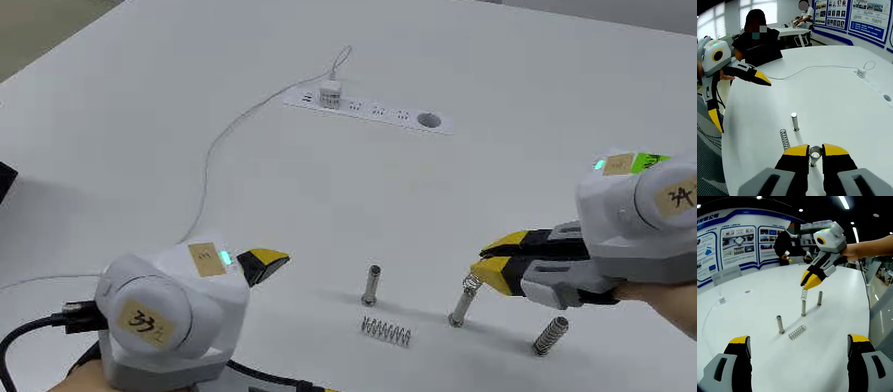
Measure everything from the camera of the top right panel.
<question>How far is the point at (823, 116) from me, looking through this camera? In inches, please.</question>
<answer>Roughly 10.7 inches.</answer>
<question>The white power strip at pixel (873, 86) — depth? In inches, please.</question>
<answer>Roughly 13.8 inches.</answer>
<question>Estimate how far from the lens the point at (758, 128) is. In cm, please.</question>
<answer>Roughly 25.8 centimeters.</answer>
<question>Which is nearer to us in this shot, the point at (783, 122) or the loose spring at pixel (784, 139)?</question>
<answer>The loose spring at pixel (784, 139).</answer>
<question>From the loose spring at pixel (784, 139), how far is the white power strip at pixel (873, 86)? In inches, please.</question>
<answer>Roughly 16.2 inches.</answer>
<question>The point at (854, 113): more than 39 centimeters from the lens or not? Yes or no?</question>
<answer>No.</answer>
